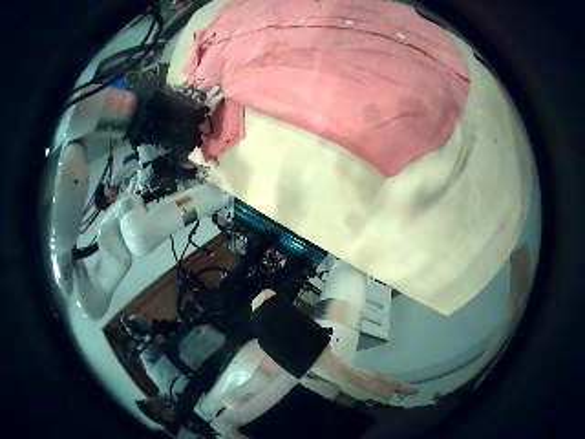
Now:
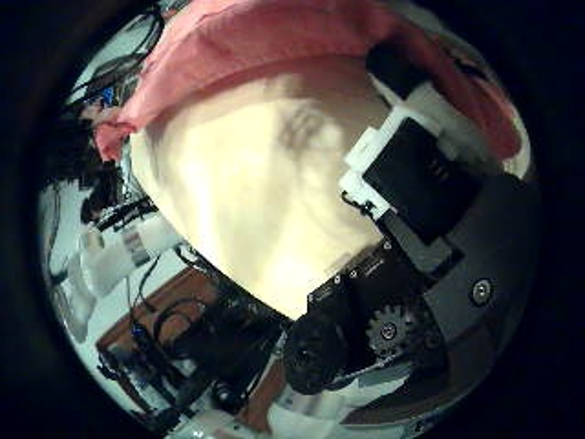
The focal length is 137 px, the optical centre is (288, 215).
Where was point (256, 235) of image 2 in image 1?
[309, 181]
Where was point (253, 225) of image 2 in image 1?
[308, 176]
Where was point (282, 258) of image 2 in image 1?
[323, 195]
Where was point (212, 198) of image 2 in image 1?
[280, 161]
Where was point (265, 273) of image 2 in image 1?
[310, 208]
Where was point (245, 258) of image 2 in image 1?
[297, 200]
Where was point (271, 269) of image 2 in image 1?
[315, 204]
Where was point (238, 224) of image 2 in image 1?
[297, 176]
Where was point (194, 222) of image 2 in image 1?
[254, 180]
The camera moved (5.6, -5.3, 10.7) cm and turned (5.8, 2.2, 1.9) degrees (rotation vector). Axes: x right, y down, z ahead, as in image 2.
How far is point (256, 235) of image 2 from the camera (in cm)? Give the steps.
Match in image 1: (309, 181)
Lens distortion: small
Without the rotation = (309, 181) rotated by (-5.8, -2.2, -1.9) degrees = (302, 195)
Disparity in x = 302 - 256 = 46 px
Pixels from centre = 302 - 288 = 14 px
Depth = (focal length * move right - pixels from centre * move ahead) / disparity = (137 * 5.6 - 14 * 10.7) / 46 = (767.2 - 149.8) / 46 = 617.4 / 46 = 13.4 cm
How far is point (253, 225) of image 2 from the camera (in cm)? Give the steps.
Match in image 1: (308, 176)
Lens distortion: small
Without the rotation = (308, 176) rotated by (-5.8, -2.2, -1.9) degrees = (301, 190)
Disparity in x = 301 - 253 = 48 px
Pixels from centre = 301 - 288 = 13 px
Depth = (focal length * move right - pixels from centre * move ahead) / disparity = (137 * 5.6 - 13 * 10.7) / 48 = (767.2 - 139.1) / 48 = 628.1 / 48 = 13.1 cm
